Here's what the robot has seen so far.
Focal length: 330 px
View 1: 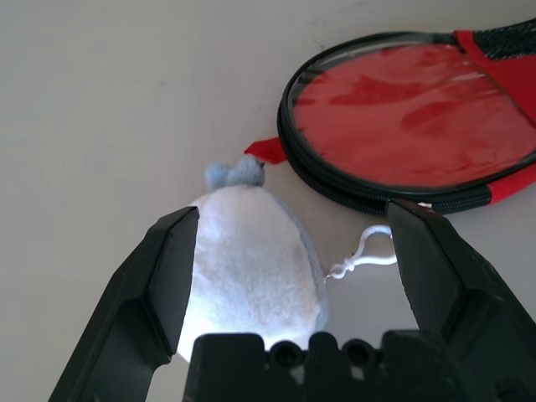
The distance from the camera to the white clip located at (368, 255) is 20 cm.
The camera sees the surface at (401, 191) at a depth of 20 cm.
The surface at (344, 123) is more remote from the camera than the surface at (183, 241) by 15 cm.
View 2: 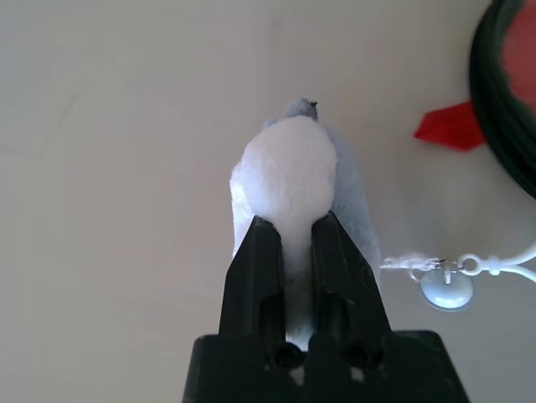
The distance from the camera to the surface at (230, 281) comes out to 9 cm.
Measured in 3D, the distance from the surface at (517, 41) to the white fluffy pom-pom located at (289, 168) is 14 cm.
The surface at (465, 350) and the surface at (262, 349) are 11 cm apart.
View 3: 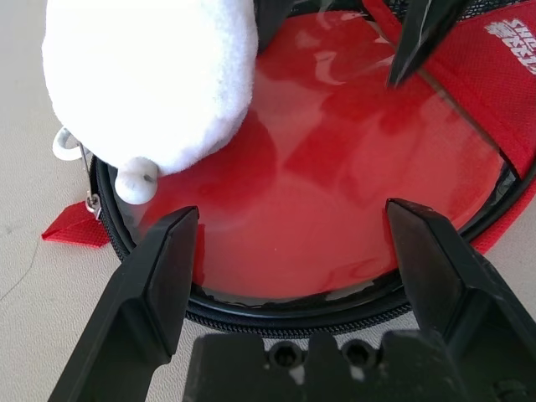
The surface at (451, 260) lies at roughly 8 cm from the camera.
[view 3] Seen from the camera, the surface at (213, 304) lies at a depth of 12 cm.
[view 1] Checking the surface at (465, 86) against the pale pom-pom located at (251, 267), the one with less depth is the pale pom-pom located at (251, 267).
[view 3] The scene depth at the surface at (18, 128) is 18 cm.
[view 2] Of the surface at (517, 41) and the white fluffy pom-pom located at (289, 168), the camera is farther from the surface at (517, 41).
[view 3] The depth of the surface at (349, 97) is 15 cm.
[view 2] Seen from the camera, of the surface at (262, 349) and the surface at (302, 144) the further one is the surface at (302, 144).
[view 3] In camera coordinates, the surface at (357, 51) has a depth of 16 cm.
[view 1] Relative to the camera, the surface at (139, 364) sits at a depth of 8 cm.
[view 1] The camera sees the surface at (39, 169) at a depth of 28 cm.
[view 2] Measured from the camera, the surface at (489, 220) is 15 cm away.
